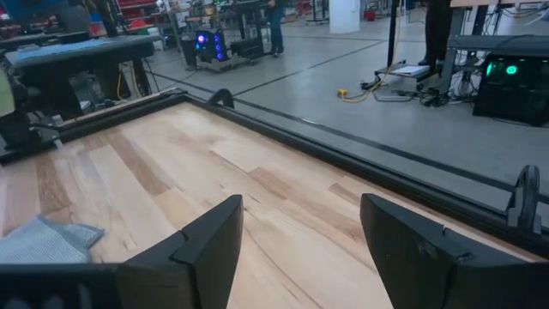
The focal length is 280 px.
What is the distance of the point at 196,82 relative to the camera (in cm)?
435.7

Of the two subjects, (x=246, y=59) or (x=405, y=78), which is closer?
(x=405, y=78)

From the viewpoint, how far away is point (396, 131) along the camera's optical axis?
7.411 feet

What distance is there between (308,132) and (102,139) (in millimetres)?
1945

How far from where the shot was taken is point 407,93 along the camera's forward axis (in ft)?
9.36

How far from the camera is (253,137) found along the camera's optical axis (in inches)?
21.06

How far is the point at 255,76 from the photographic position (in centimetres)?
419.9

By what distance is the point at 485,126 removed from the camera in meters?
2.14

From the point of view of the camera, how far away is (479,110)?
2.30 metres

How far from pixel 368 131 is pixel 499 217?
83.98 inches

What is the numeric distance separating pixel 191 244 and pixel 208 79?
4.72 metres

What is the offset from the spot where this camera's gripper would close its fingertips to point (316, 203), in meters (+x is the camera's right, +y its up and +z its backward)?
(0.042, -0.042, -0.242)

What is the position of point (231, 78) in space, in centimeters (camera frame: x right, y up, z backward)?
(-68.3, 119.0, -429.4)

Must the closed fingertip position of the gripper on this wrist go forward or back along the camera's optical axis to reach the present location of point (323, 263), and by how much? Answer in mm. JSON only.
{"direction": "forward", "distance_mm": 165}

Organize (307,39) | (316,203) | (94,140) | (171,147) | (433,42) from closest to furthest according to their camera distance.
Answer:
(316,203) → (171,147) → (94,140) → (433,42) → (307,39)

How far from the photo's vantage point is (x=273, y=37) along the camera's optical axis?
4960mm

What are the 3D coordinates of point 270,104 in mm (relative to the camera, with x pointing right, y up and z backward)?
(-54, 580, -3150)

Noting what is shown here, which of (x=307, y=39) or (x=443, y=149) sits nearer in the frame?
(x=443, y=149)

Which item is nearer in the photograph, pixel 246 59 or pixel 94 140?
pixel 94 140

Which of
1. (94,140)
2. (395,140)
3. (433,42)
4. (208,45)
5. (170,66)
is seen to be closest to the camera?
(94,140)

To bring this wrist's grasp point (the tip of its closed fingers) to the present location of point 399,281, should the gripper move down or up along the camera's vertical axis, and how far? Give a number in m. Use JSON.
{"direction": "down", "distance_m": 0.018}

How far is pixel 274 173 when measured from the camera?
420mm

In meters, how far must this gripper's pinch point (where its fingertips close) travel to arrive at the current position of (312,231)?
0.22

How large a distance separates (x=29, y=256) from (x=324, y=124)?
2380 mm

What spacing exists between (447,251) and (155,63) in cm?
643.5

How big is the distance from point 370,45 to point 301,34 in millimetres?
1826

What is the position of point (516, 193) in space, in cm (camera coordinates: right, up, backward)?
(25.3, -4.0, -28.9)
